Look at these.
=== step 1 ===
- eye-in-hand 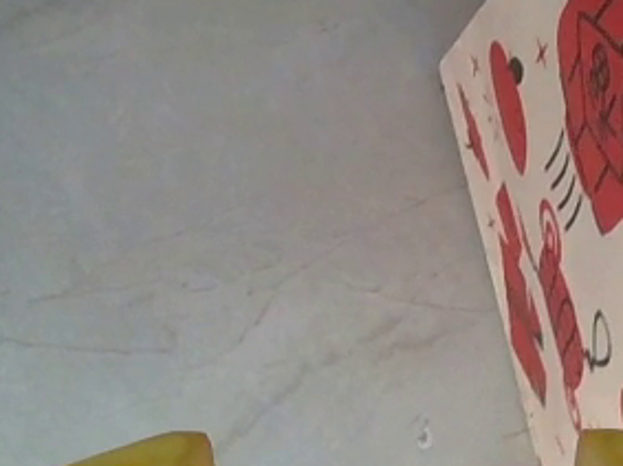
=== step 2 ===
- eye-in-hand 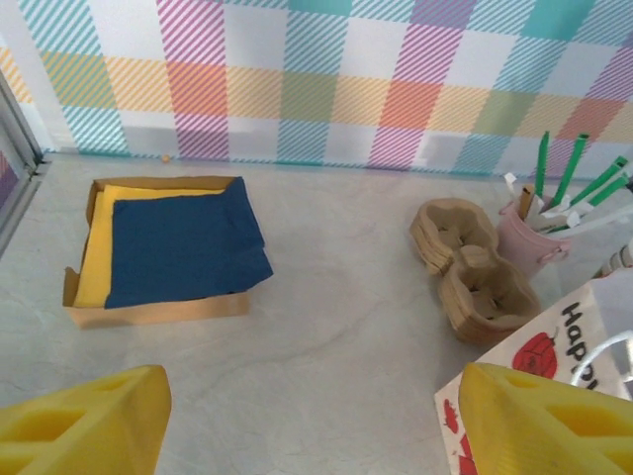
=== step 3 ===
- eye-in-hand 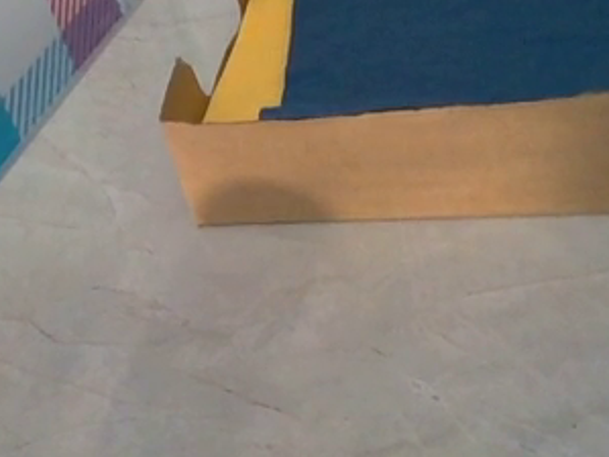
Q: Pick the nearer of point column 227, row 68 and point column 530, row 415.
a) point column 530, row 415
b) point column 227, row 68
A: a
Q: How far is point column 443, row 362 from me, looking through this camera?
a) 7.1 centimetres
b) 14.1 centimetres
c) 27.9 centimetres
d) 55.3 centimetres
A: c
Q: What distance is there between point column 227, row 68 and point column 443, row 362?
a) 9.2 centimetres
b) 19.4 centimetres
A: b
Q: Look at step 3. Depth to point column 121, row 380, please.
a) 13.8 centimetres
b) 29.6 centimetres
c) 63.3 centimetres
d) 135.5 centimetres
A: b
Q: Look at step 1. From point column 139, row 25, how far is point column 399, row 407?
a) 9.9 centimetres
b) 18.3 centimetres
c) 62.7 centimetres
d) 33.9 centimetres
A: b
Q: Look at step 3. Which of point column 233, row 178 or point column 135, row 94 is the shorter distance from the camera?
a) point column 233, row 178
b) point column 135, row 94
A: a
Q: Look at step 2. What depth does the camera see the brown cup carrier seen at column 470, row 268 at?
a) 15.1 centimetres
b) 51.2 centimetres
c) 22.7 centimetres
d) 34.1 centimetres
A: b
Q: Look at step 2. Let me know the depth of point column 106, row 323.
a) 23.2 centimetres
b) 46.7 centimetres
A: b
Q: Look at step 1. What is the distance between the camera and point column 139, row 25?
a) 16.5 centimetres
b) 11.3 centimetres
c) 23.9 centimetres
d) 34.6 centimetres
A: d
